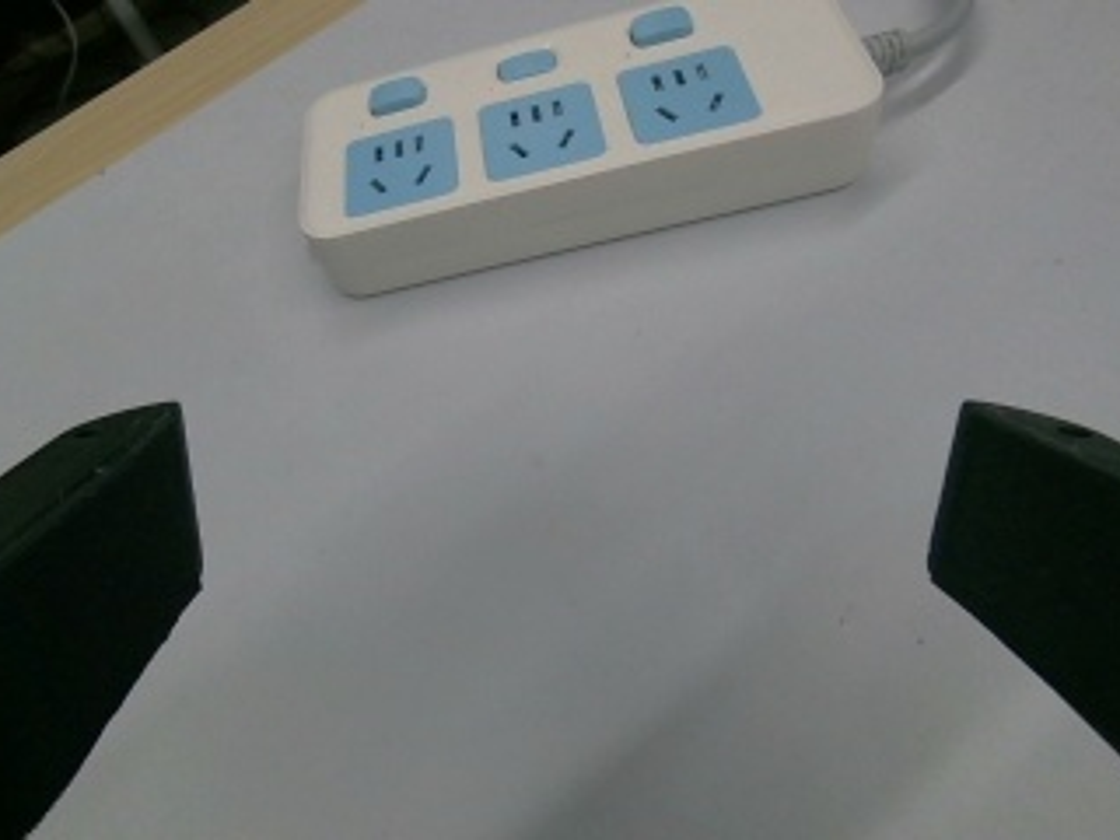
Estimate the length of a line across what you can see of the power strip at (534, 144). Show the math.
True size ≈ 16.4 cm
Edge pixels: (302, 197), (872, 67)
Size in pixels = sqrt((872 - 302)^2 + (197 - 67)^2) = 585 px
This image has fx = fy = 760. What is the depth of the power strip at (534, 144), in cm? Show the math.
Depth = focal length * true size / size in pixels = 760 * 16.4 / 585 = 21.3 cm
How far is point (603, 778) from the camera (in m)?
0.157
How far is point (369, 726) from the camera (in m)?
0.172
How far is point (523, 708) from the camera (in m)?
0.167
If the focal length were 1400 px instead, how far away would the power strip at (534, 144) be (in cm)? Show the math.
Depth = focal length * true size / size in pixels = 1400 * 16.4 / 585 = 39.2 cm
